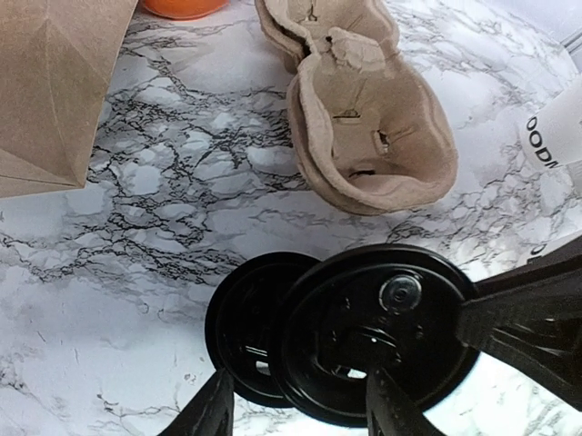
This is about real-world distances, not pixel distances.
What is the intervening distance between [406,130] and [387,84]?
36 millimetres

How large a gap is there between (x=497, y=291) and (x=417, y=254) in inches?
1.55

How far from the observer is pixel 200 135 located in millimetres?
201

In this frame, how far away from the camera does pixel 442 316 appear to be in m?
0.115

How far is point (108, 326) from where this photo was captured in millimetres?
160

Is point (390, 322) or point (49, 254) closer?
point (390, 322)

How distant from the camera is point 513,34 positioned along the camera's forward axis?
1.199 feet

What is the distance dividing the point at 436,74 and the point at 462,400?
311mm

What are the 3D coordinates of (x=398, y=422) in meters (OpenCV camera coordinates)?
(0.024, 0.048, 0.060)

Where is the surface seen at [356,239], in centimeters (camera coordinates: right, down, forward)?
(4.1, 1.1, 20.9)

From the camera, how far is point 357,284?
0.380ft

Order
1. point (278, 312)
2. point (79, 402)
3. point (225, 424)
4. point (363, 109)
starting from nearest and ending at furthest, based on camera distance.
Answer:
point (225, 424) → point (278, 312) → point (79, 402) → point (363, 109)

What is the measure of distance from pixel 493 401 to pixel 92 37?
38.9cm

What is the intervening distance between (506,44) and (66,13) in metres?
0.536

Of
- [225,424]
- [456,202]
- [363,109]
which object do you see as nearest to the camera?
[225,424]

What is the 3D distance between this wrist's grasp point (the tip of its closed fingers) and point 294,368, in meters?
0.025

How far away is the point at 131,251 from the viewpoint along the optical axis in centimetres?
17.4

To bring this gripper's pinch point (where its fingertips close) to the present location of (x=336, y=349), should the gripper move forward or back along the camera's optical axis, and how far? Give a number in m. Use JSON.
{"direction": "forward", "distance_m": 0.030}

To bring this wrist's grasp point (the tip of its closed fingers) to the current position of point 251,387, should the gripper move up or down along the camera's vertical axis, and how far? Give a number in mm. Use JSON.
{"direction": "down", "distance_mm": 35}

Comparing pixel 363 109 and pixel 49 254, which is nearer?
pixel 49 254

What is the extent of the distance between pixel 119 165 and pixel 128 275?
7.5cm

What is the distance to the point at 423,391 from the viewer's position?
117mm

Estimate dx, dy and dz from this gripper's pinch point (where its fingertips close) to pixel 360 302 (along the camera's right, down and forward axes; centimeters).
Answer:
(2.5, -2.2, 2.6)

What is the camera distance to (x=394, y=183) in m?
0.164

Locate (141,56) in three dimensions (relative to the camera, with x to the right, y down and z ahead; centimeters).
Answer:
(-12.7, -13.7, 20.5)

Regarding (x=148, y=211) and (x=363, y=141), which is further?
(x=363, y=141)

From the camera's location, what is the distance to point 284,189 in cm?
20.5
